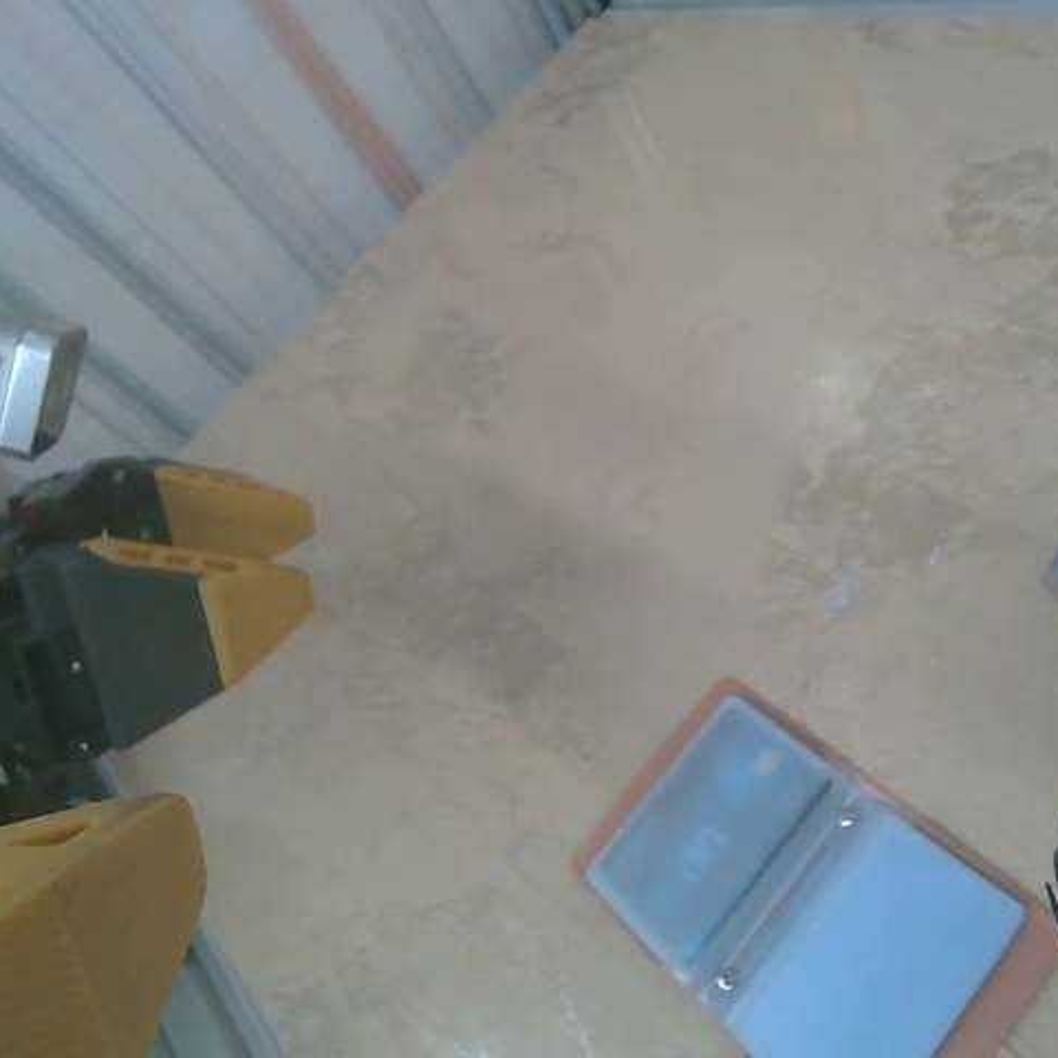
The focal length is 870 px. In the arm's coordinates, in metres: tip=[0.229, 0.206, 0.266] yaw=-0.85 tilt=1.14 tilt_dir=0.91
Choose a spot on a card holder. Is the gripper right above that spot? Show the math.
Card holder: pixel (805, 880)
Spot straight below the gripper: (937, 1056)
Offset right in the picture ~ -0.035 m
Offset up in the picture ~ 0.056 m
Picture right, in the arm's axes = (cos(yaw), sin(yaw)) = (cos(-0.85), sin(-0.85)) = (0.660, -0.751)
Picture up, in the arm's axes = (-sin(yaw), cos(yaw)) = (0.751, 0.660)
Move = offset right * picture right + offset up * picture up = -0.035 * (0.660, -0.751) + 0.056 * (0.751, 0.660) = (0.019, 0.063) m
Target = tip + move = (0.229, 0.206) + (0.019, 0.063) = (0.248, 0.269) m
Length of the move = sqrt(0.019**2 + 0.063**2) = 0.066 m
Lined up (within 0.02 m)? 0.066 >= 0.02, so no
